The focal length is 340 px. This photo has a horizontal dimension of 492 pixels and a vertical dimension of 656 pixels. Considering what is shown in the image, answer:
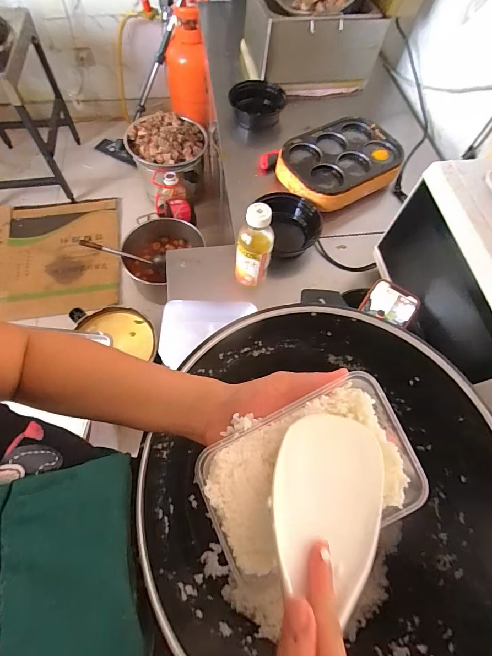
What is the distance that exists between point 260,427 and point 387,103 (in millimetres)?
1246

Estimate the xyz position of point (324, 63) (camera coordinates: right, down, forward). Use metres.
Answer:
(0.233, -0.785, 0.939)

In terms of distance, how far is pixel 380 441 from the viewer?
0.296 m

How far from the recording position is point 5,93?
128.7 cm

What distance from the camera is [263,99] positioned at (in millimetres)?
940

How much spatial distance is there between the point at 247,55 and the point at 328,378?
4.111 ft

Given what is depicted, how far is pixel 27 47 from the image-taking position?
5.399ft

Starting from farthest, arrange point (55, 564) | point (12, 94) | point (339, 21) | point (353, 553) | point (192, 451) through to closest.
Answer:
point (12, 94)
point (339, 21)
point (192, 451)
point (353, 553)
point (55, 564)

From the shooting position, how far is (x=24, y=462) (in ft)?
0.651

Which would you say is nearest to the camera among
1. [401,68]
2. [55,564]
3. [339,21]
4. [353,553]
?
[55,564]

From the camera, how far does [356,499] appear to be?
0.284 m

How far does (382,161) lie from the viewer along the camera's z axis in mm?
801

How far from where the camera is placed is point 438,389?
16.79 inches

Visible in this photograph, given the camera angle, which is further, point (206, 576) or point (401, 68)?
point (401, 68)

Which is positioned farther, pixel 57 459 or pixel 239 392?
pixel 239 392

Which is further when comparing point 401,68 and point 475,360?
point 401,68

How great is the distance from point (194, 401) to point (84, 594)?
0.485 ft

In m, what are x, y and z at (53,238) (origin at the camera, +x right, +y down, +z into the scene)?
(-1.022, -0.480, 1.729)

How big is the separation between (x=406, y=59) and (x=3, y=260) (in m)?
1.948

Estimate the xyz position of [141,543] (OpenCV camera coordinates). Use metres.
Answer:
(-0.092, 0.187, 0.311)

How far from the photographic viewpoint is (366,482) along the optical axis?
285 millimetres

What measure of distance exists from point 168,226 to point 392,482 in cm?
144.7

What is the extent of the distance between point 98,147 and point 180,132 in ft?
2.445
